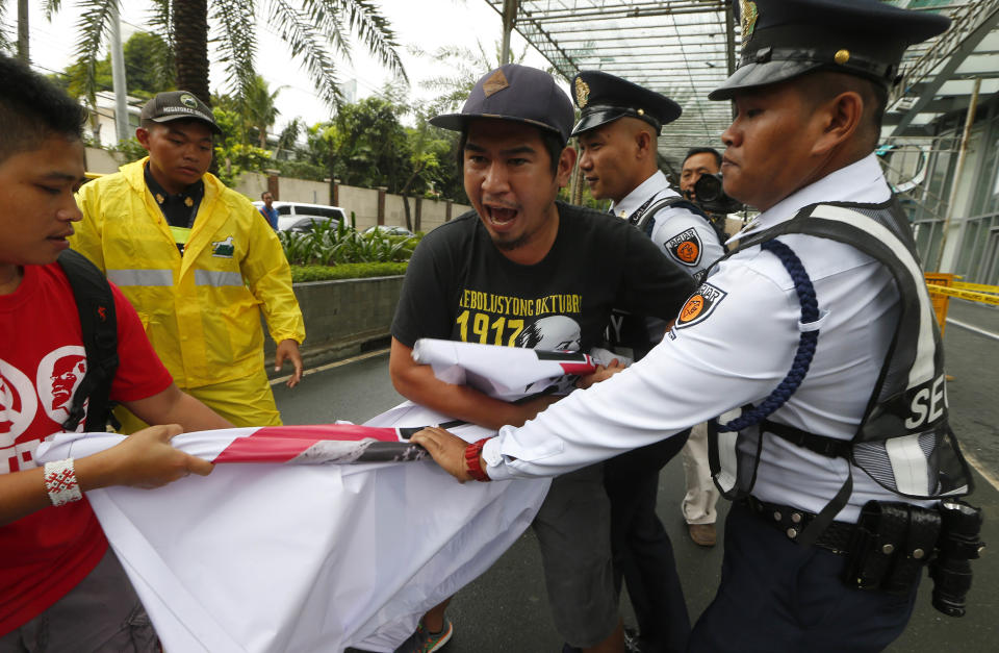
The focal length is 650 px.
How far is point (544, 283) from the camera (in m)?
1.430
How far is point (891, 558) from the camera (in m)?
1.033
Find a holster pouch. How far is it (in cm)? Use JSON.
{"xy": [891, 547], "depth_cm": 102.0}
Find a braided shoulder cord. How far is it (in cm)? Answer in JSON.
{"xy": [803, 342], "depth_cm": 96.3}
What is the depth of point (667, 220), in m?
1.977
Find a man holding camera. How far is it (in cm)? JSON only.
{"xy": [698, 434], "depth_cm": 249.5}
